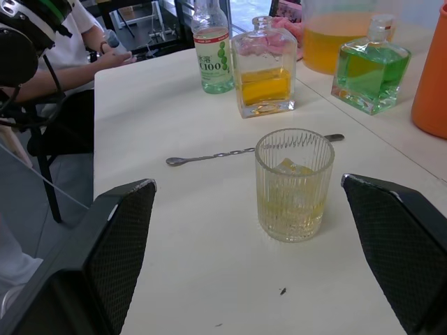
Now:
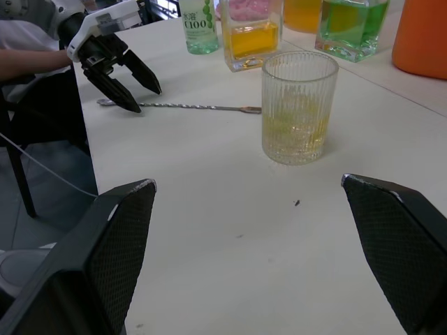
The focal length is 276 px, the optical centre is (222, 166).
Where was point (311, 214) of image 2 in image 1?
[296, 306]
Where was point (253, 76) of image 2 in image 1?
[264, 123]
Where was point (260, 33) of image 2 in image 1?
[273, 80]
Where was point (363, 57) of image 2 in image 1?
[381, 109]
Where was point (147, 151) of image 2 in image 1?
hidden
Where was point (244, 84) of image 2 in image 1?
[253, 134]
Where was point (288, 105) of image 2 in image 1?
[280, 190]
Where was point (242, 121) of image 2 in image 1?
[243, 181]
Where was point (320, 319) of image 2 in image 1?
out of view
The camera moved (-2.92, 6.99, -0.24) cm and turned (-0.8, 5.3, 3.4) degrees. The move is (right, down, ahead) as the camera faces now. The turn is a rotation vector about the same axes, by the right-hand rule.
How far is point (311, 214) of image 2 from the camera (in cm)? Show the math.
In image 1: (296, 306)
Lens distortion: small
Corrected for the turn = (296, 306) rotated by (0.8, -5.3, -3.4) degrees = (277, 295)
Disparity in y = 295 - 214 = 81 px
Pixels from centre = 295 - 166 = 129 px
Depth = (focal length × move down - pixels from centre × move ahead) / disparity = (276 × 6.99 - 129 × (-0.24)) / 81 = (1929.24 - (-30.96)) / 81 = 1960.2 / 81 = 24.2 cm
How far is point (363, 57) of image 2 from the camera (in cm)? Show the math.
In image 1: (381, 109)
Lens distortion: small
Corrected for the turn = (381, 109) rotated by (0.8, -5.3, -3.4) degrees = (346, 99)
Disparity in y = 99 - 57 = 42 px
Pixels from centre = 99 - 166 = -67 px
Depth = (focal length × move down - pixels from centre × move ahead) / disparity = (276 × 6.99 - (-67) × (-0.24)) / 42 = (1929.24 - 16.08) / 42 = 1913.16 / 42 = 45.6 cm
